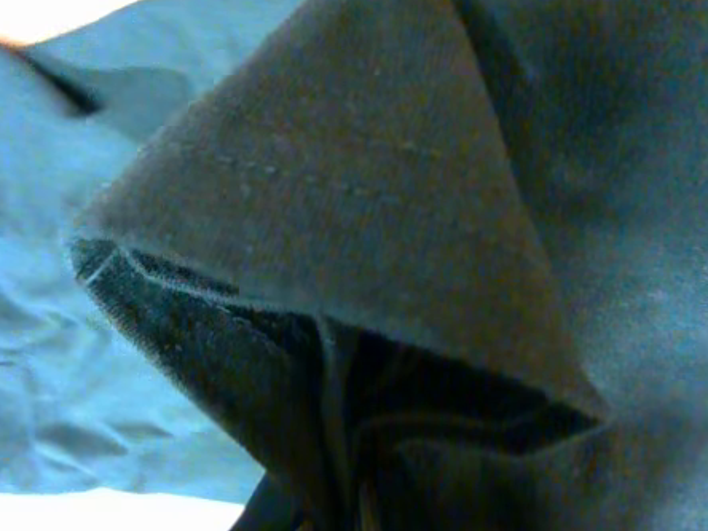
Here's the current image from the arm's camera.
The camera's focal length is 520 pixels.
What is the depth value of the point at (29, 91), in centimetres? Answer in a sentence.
Looking through the camera, the point at (29, 91) is about 17.8 centimetres away.
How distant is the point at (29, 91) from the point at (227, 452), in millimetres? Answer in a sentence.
The distance from the point at (227, 452) to the point at (29, 91) is 164 millimetres.
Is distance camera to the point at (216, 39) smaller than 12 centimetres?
No
